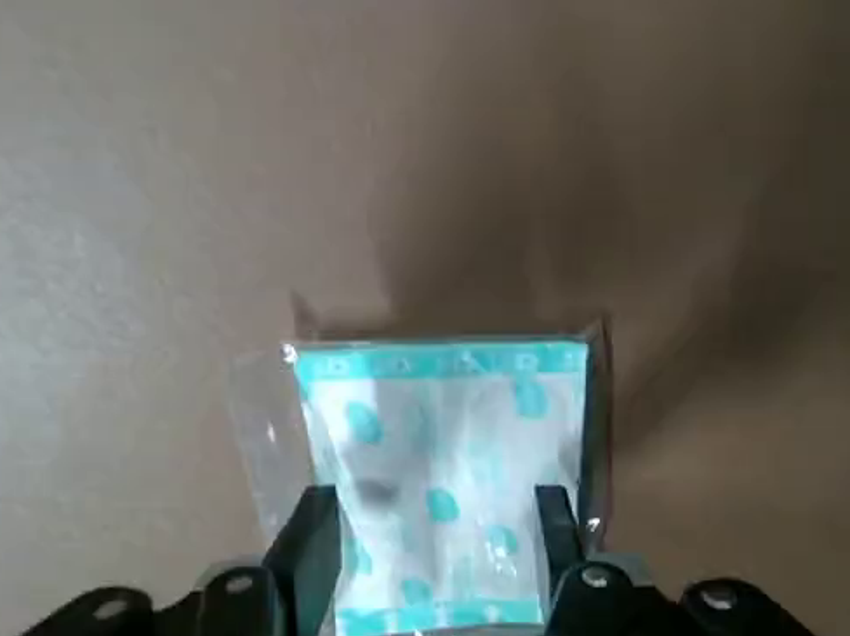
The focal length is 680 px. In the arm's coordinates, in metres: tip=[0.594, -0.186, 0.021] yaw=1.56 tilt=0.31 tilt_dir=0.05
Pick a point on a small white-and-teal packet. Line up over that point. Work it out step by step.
Small white-and-teal packet: at (433, 438)
Going straight down, the gripper lands at: (441, 486)
Error right in the image ≈ -0.001 m
Error up in the image ≈ 0.013 m
Image right, in the arm's axes = (cos(yaw), sin(yaw)) = (cos(1.56), sin(1.56)) = (0.011, 1.000)
Image up, in the arm's axes = (-sin(yaw), cos(yaw)) = (-1.000, 0.011)
Move = error right × image right + error up × image up = -0.001 × (0.011, 1.000) + 0.013 × (-1.000, 0.011) = (-0.013, -0.001) m
New position = tip + move = (0.594, -0.186) + (-0.013, -0.001) = (0.581, -0.187) m
Distance to move = √((-0.013)² + (-0.001)²) = 0.013 m
Lined up before the move (within 0.02 m)? 0.013 < 0.02, so yes
